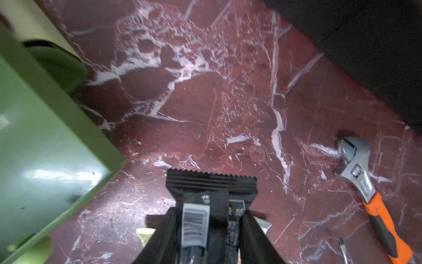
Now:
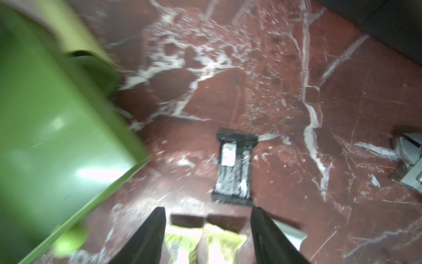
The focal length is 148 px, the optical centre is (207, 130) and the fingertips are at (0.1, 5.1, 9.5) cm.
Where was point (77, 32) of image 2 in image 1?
[32, 16]
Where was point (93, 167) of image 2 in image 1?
[55, 174]
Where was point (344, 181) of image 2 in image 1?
[301, 176]
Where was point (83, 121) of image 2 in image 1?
[39, 120]
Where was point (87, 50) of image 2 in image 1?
[45, 39]
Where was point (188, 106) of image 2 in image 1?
[164, 107]
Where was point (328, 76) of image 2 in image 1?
[292, 86]
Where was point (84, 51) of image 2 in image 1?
[42, 40]
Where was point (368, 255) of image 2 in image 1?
[316, 235]
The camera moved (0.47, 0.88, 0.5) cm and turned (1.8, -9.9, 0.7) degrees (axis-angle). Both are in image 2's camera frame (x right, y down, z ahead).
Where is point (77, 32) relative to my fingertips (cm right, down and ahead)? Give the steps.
In image 1: (32, 16)
Lens distortion: small
Without the rotation = (32, 16) rotated by (-1.8, 9.9, -0.7) degrees = (85, 42)
Disparity in y = 42 − 32 = 10 px
Pixels from centre = 42 − 130 = -88 px
Depth = (focal length × move down − pixels from centre × move ahead) ÷ disparity = (148 × 0.88 − (-88) × 0.5) ÷ 10 = (130.24 − (-44)) ÷ 10 = 174.24 ÷ 10 = 17.4 cm
Right of the camera ≈ -15.2 cm
Down from the camera ≈ -10.8 cm
From the fingertips = (right, down, depth) − fingertips = (-15.2, -10.8, 17.4) − (0.1, 5.1, 9.5) = (-15.3, -15.9, 7.9) cm
Between the fingers? no
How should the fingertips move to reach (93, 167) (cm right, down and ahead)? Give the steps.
In image 1: (55, 174)
Lens distortion: small
Without the rotation = (55, 174) rotated by (-1.8, 9.9, -0.7) degrees = (99, 174)
Disparity in y = 174 − 167 = 7 px, too small to triangulate
Depth by eye ≈ 16.2 cm
Right of the camera ≈ -12.5 cm
Down from the camera ≈ 3.8 cm
From the fingertips = (right, down, depth) − fingertips = (-12.5, 3.8, 16.2) − (0.1, 5.1, 9.5) = (-12.6, -1.3, 6.7) cm
Between the fingers? no
